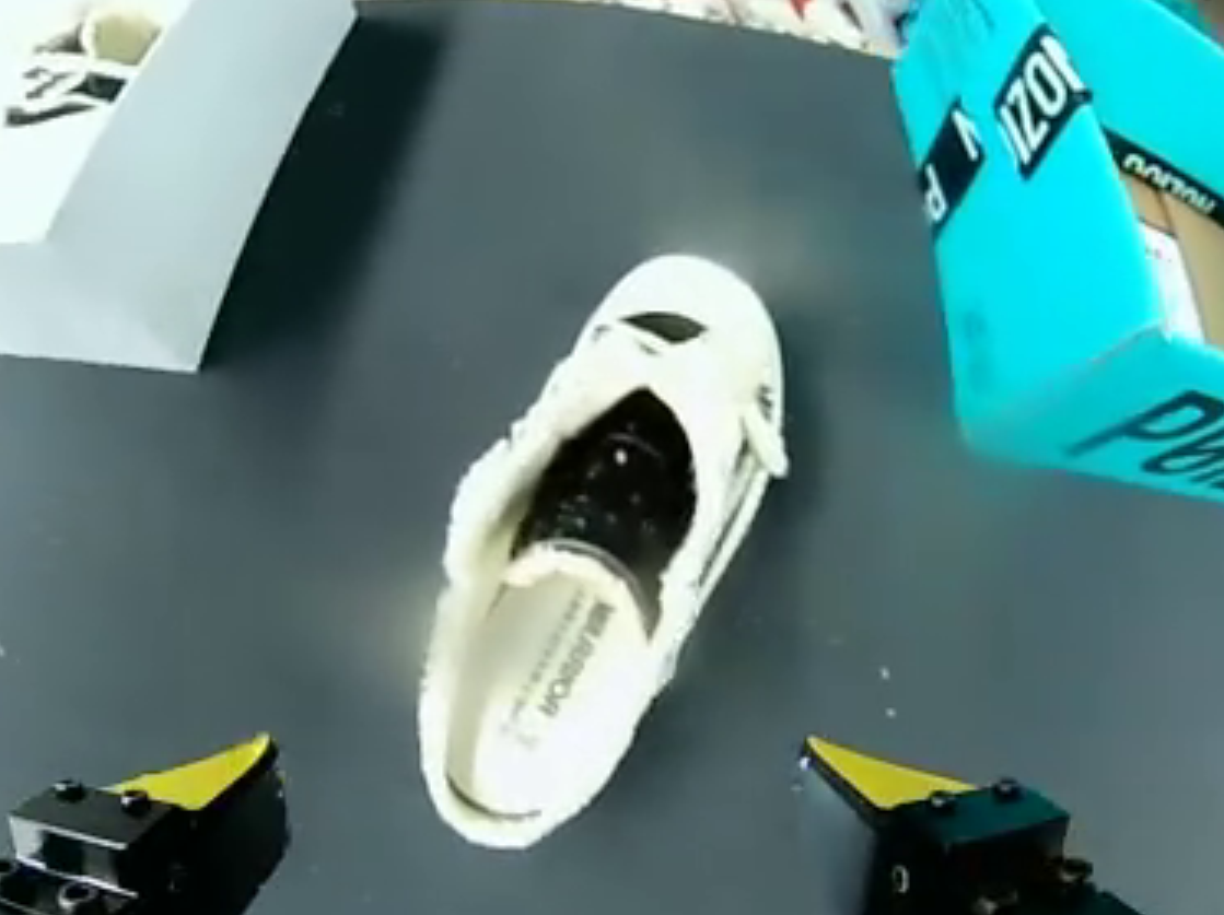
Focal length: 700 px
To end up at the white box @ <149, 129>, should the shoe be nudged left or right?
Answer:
left
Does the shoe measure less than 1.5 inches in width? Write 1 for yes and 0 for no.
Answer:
0
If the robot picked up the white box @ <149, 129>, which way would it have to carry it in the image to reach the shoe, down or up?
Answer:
down
